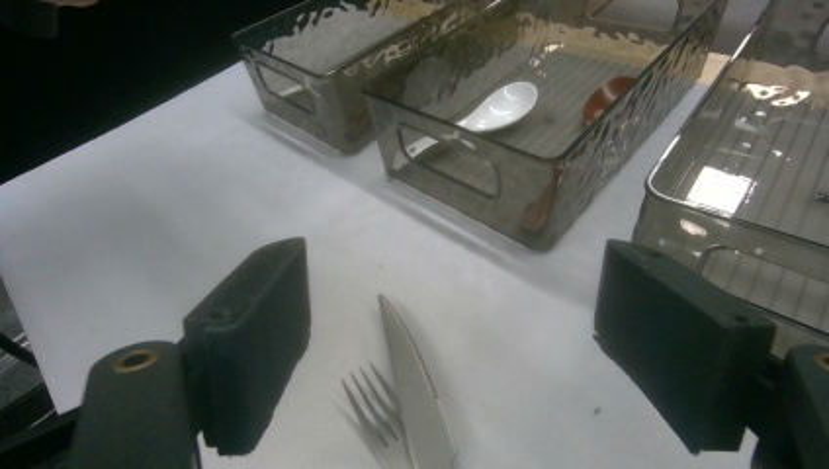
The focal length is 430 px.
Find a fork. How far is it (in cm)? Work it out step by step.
Pixel: (384, 434)
Edges: (362, 427), (398, 413)
Span in pixels = √((398 − 362)² + (427 − 413)²) = 39 px
Real span ≈ 2.0 cm
Distance = focal length × real span ÷ span in pixels = 430 × 2.0 ÷ 39 = 22.1 cm
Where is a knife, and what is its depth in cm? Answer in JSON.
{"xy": [431, 444], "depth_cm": 19.3}
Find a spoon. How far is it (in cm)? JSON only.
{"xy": [507, 104], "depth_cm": 35.2}
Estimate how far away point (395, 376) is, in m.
0.219
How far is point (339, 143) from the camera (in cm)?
36.9
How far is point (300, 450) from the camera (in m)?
0.214
